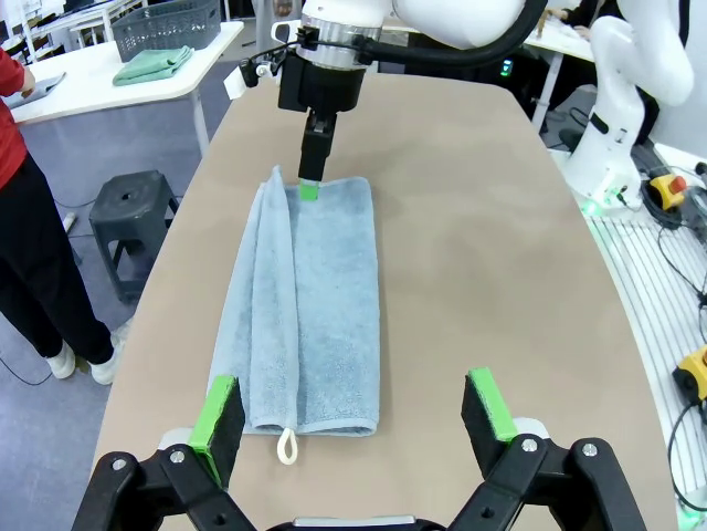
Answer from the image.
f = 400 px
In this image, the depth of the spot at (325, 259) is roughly 0.467 m.
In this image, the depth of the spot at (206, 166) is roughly 0.587 m.
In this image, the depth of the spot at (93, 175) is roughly 2.019 m.
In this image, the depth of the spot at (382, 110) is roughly 0.711 m.
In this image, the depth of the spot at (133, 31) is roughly 0.880 m.
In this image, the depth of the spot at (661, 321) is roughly 0.594 m.
